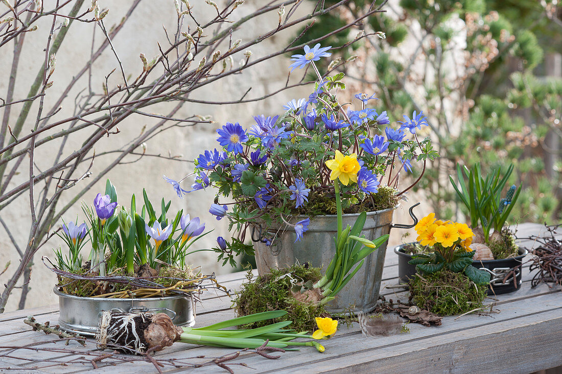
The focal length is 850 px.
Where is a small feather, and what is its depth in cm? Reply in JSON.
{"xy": [380, 325], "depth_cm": 115.2}
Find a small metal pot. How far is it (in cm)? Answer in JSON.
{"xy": [94, 306], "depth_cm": 113.4}
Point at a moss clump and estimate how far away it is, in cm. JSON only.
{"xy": [280, 297], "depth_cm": 113.4}
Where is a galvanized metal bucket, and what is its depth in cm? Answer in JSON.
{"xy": [326, 251], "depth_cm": 119.2}
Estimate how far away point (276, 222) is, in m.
1.188
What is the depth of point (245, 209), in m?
1.187
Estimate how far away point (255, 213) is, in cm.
117.7
